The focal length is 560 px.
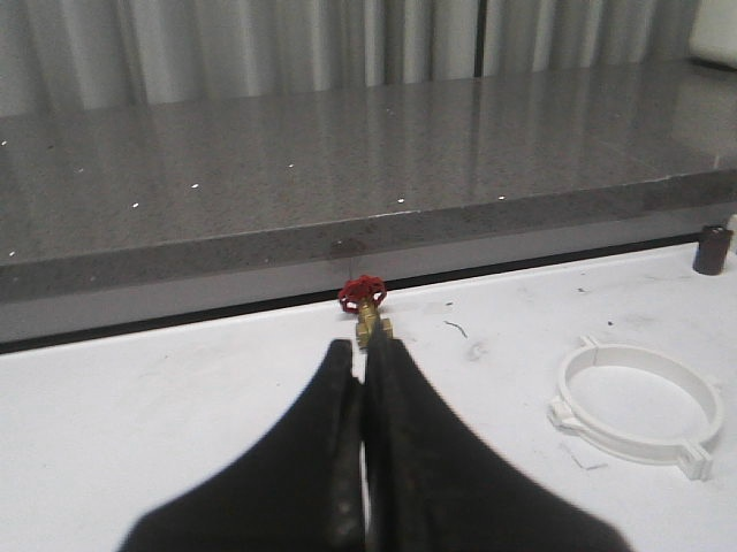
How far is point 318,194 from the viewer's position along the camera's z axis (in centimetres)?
65.6

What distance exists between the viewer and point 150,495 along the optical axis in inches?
16.23

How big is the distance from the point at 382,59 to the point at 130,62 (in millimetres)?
494

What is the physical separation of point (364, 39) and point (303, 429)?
1159 millimetres

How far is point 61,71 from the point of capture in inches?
41.33

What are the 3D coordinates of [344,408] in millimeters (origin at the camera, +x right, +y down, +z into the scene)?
(-4, 27, 97)

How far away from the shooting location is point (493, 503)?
0.064 meters

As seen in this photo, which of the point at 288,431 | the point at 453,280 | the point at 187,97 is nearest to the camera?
the point at 288,431

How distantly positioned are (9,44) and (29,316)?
0.678 m

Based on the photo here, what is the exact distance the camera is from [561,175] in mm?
673

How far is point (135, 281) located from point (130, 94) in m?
0.674

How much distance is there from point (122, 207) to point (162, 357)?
0.195 m

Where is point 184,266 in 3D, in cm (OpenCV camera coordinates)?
(-18.8, 1.6, 57.7)

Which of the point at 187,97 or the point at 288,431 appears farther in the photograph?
the point at 187,97

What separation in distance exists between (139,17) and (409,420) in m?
1.119

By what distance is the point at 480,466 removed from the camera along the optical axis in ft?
0.241

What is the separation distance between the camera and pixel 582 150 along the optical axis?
0.750 m

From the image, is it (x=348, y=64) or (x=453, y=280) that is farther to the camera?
(x=348, y=64)

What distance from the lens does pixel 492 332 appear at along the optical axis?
563mm

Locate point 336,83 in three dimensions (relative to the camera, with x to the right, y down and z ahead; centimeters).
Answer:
(-6.9, -35.2, 119.1)

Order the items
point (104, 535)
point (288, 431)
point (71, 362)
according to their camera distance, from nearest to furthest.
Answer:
point (288, 431)
point (104, 535)
point (71, 362)

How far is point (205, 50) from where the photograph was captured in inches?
44.03

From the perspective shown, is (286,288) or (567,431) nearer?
(567,431)
